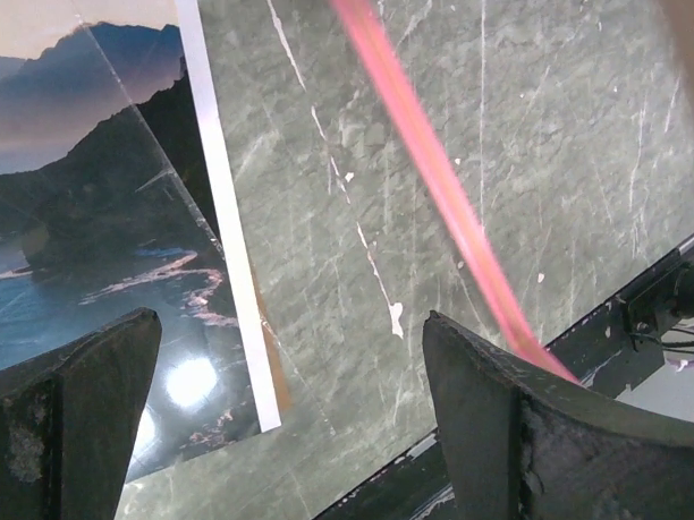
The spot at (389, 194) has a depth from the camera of 42.1 cm.
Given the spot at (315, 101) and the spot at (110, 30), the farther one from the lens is the spot at (315, 101).
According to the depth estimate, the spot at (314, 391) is 40.9 cm from the camera.
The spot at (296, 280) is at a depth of 39.0 cm.
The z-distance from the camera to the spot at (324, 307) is 40.4 cm.
